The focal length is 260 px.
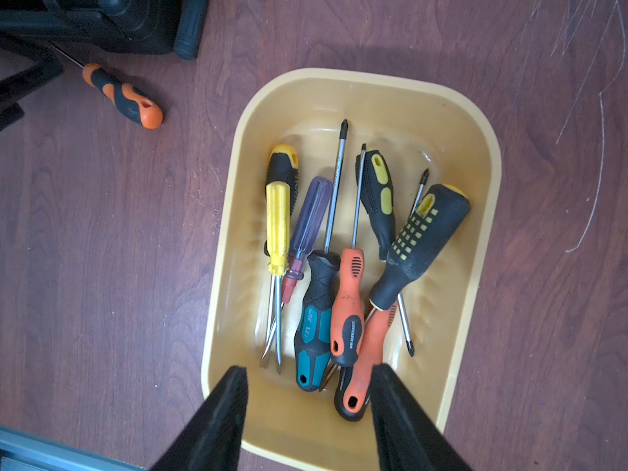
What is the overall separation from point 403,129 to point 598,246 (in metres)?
0.180

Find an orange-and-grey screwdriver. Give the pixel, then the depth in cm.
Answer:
(122, 95), 23.3 cm

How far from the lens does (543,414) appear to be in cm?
23.0

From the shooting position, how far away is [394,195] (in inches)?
8.79

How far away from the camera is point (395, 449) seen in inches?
3.10

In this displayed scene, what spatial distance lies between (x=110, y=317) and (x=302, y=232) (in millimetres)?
218

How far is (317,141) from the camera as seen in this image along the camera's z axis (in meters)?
0.227

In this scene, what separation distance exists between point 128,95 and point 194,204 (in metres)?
0.106

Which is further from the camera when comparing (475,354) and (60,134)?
(60,134)

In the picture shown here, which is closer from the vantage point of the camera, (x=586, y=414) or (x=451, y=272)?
(x=451, y=272)

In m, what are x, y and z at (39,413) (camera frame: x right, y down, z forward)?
(-0.300, 0.182, 0.286)

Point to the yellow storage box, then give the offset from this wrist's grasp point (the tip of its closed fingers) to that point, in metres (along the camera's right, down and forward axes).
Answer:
[354,94], offset (0.028, -0.138, 0.081)

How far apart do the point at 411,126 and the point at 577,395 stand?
25.0 centimetres

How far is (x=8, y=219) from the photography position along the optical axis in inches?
10.58

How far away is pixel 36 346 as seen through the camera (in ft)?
0.914

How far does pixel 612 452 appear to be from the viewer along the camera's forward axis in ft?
0.746

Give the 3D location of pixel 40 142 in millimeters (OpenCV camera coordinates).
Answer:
(-274, -87, 259)

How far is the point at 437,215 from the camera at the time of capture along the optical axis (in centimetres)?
16.7

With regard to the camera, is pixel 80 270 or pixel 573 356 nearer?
pixel 573 356
